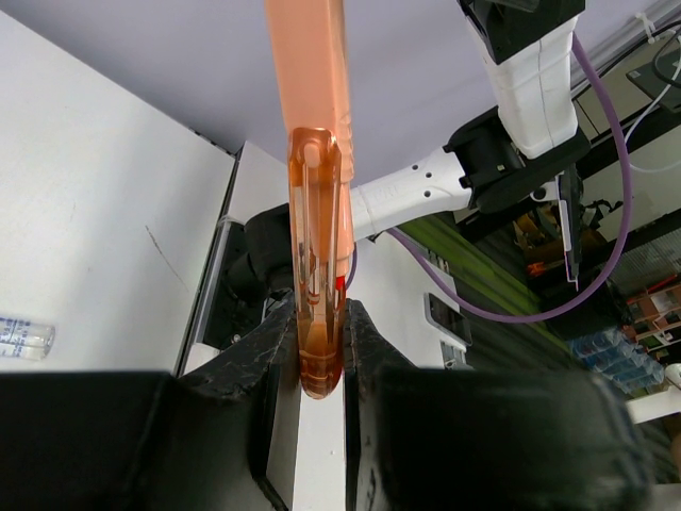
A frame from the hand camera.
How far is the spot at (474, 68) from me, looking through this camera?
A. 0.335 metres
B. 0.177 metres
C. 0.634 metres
C

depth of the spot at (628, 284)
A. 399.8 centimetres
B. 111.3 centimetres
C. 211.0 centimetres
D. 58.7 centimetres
A

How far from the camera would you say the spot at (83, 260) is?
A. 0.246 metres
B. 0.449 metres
B

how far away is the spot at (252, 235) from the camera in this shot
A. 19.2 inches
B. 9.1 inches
A

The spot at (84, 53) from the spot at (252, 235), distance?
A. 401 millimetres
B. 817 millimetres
A

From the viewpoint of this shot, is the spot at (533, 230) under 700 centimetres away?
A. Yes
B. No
A

